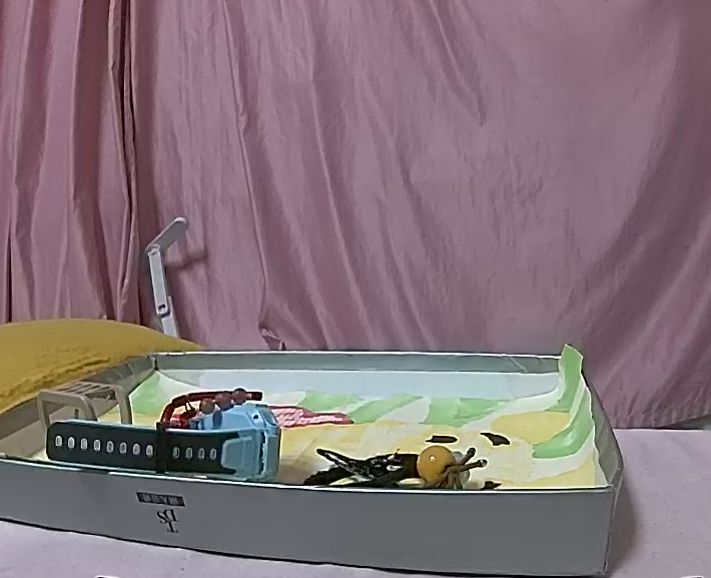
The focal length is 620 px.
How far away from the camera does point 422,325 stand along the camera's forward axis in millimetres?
1444

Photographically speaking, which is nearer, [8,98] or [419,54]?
[419,54]

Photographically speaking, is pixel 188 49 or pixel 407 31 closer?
pixel 407 31

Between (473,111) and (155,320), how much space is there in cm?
94.1

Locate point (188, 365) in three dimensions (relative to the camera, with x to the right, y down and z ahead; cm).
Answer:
(-14.1, 6.1, 50.6)

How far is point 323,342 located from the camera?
152.2 centimetres

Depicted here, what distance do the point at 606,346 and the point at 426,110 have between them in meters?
0.68

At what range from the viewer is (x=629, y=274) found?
4.220 feet

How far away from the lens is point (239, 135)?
1.52m

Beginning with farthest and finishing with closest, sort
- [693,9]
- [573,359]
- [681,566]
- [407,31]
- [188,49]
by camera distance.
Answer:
[188,49]
[407,31]
[693,9]
[573,359]
[681,566]

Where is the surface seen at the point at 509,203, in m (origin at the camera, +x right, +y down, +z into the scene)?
(0.345, -0.201, 1.368)

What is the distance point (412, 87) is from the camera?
1.41 m

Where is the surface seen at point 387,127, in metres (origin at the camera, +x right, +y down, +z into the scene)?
(0.071, -0.387, 1.438)

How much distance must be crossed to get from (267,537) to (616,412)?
127.5 cm

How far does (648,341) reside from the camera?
4.211ft

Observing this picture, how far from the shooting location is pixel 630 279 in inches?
50.67

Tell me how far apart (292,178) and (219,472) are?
4.240 ft

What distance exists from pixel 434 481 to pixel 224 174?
139.2 cm

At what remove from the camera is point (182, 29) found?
153.0 cm

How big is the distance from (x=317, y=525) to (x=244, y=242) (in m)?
1.37

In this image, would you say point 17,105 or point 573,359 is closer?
point 573,359

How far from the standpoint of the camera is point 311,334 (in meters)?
1.53

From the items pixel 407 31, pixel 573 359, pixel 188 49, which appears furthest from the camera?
pixel 188 49
